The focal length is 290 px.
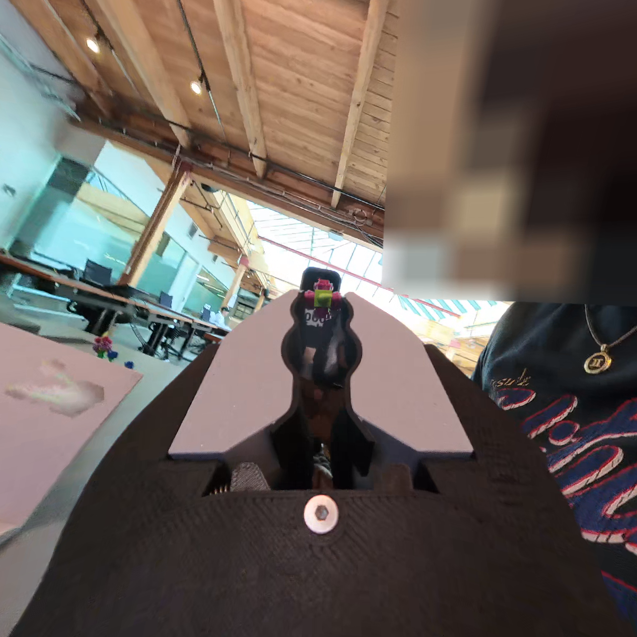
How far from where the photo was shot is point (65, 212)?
4.554 meters

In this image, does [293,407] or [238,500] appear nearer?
[238,500]

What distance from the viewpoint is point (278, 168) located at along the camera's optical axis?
439.7cm

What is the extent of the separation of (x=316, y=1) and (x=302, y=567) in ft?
11.083

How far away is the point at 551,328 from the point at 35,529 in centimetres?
38.0

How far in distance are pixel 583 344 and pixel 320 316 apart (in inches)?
8.18

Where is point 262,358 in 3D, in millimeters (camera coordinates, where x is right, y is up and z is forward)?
(-17, -12, 89)

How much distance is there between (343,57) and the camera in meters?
2.584

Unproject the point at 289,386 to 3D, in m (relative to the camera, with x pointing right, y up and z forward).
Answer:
(-0.008, -0.019, 0.079)

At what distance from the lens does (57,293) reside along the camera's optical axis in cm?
204.4

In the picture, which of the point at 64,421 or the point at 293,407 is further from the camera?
the point at 64,421

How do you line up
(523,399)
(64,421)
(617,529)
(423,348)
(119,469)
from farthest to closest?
(523,399)
(64,421)
(617,529)
(423,348)
(119,469)

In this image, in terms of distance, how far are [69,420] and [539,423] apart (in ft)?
1.050

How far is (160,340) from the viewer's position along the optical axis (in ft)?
13.032

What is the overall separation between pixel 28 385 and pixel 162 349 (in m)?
4.690

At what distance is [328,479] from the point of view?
10.87 inches

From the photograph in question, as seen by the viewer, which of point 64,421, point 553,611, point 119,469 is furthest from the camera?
point 64,421

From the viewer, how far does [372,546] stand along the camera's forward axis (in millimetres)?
46

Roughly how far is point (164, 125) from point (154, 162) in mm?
554

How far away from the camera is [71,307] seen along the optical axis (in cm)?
328.3

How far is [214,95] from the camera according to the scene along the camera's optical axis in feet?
11.768

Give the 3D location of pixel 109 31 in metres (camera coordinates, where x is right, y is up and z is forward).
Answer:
(-2.353, 3.234, 3.270)
